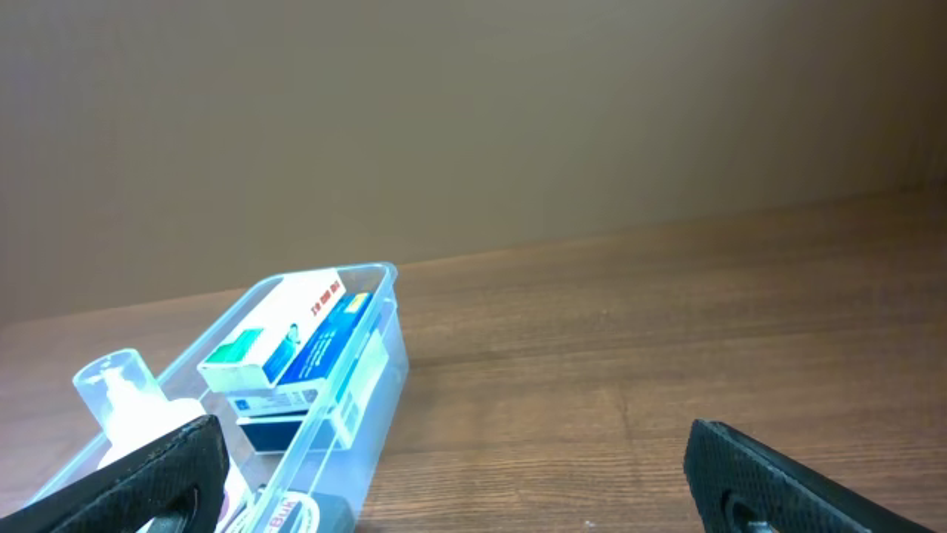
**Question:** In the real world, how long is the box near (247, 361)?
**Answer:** About 12.5 cm.

